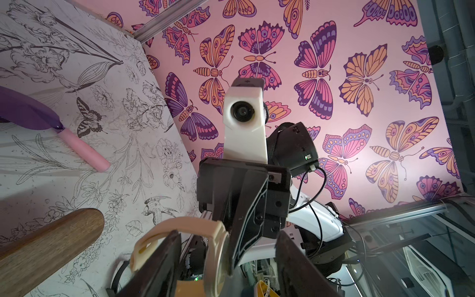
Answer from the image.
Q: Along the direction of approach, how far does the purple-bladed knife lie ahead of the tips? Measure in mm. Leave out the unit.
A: 193
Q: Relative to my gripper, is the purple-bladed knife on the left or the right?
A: left
